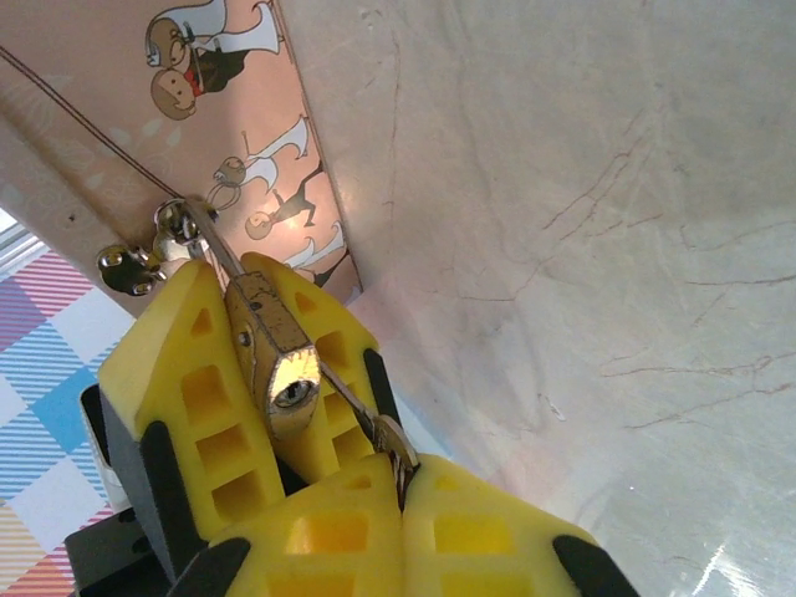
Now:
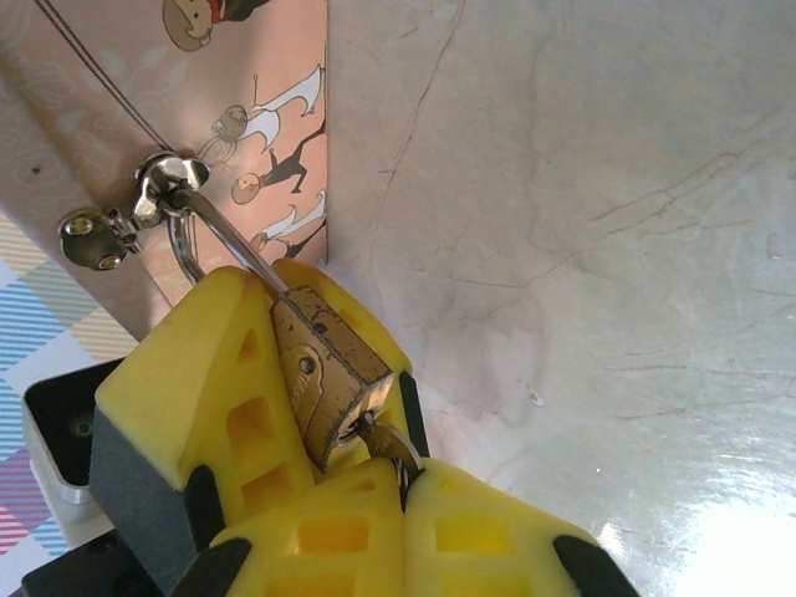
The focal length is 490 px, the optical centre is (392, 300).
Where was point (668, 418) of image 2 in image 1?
[668, 424]
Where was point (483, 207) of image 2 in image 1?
[462, 226]
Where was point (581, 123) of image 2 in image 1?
[507, 141]
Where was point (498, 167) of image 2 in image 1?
[462, 188]
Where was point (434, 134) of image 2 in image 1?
[410, 166]
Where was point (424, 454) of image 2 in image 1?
moved
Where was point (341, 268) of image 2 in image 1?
[377, 295]
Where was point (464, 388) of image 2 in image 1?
[500, 407]
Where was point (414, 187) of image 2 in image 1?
[410, 214]
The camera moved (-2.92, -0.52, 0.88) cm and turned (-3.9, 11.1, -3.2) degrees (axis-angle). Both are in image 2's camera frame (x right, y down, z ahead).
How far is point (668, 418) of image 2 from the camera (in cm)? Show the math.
In image 1: (668, 424)
Lens distortion: small
Corrected for the turn = (668, 424) rotated by (3.9, -11.1, 3.2) degrees = (545, 392)
Shift in x = 545 − 668 = -123 px
Pixels from centre = 545 − 392 = 153 px
Depth = (focal length × move right − pixels from centre × move ahead) / shift = (490 × (-2.92) − 153 × 0.88) / (-123) = (-1430.8 − 134.64) / (-123) = -1565.44 / (-123) = 12.7 cm
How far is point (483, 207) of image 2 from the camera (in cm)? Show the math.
In image 1: (462, 226)
Lens distortion: small
Corrected for the turn = (462, 226) rotated by (3.9, -11.1, 3.2) degrees = (372, 194)
Shift in x = 372 − 483 = -111 px
Pixels from centre = 372 − 392 = -20 px
Depth = (focal length × move right − pixels from centre × move ahead) / shift = (490 × (-2.92) − (-20) × 0.88) / (-111) = (-1430.8 − (-17.6)) / (-111) = -1413.2 / (-111) = 12.7 cm
